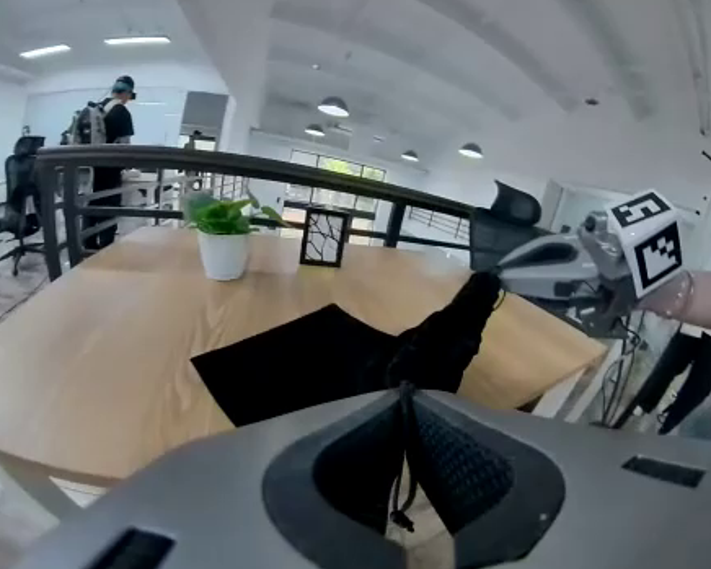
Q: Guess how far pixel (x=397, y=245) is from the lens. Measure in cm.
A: 114.1 cm.
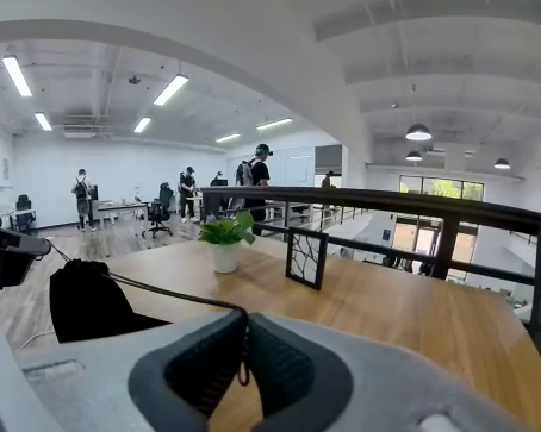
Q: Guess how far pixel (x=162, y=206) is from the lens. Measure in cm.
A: 333.8 cm.
